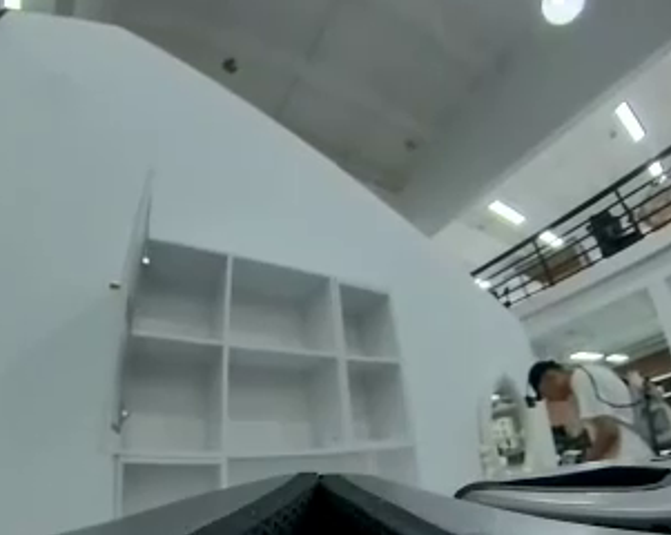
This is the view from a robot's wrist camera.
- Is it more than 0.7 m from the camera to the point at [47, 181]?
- Yes
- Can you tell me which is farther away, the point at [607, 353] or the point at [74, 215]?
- The point at [607, 353]
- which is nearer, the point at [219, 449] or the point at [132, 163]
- The point at [219, 449]
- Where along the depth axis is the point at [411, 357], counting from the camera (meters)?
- 1.66 m
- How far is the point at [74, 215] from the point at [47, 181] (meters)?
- 0.21 m
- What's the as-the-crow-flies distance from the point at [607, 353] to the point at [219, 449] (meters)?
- 6.68 m
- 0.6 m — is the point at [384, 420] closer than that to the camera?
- No
